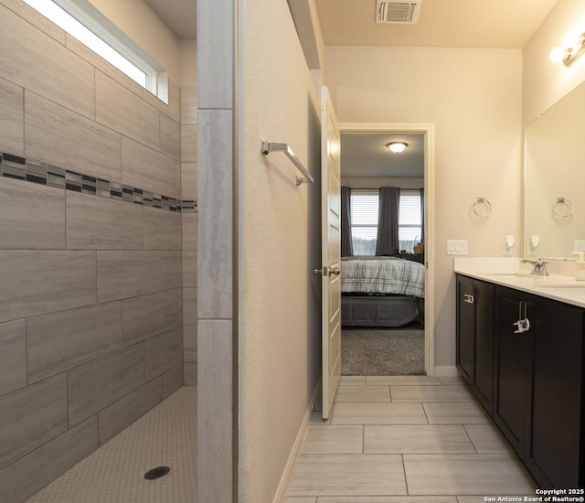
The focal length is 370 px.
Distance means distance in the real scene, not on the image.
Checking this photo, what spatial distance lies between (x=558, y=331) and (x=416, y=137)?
4.53 meters

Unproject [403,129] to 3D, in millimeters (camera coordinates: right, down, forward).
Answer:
(878, -965, 2912)

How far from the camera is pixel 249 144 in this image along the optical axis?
1069 mm

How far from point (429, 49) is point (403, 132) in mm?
702

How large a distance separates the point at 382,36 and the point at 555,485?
9.57 feet

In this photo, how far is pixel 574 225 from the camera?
2.23m

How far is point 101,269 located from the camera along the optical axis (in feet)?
6.42

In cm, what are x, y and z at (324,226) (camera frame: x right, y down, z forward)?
(18, -14, 212)

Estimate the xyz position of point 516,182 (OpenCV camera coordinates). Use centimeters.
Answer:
(179, -55, 294)

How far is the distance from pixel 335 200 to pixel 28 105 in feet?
5.65

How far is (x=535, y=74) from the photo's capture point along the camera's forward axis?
272 cm

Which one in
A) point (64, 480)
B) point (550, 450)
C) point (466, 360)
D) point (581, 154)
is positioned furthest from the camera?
point (466, 360)

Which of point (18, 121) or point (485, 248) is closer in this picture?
point (18, 121)

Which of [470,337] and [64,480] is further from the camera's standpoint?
[470,337]

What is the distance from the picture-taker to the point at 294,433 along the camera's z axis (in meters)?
1.76

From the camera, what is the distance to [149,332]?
2336 millimetres

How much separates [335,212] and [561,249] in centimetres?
145

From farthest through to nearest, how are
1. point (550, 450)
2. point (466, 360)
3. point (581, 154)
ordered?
point (466, 360), point (581, 154), point (550, 450)

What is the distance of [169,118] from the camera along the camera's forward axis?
2543mm

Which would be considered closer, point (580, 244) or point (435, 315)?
point (580, 244)

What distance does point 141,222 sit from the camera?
89.1 inches

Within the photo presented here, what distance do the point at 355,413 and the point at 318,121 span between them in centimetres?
194

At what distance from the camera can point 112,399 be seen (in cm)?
201
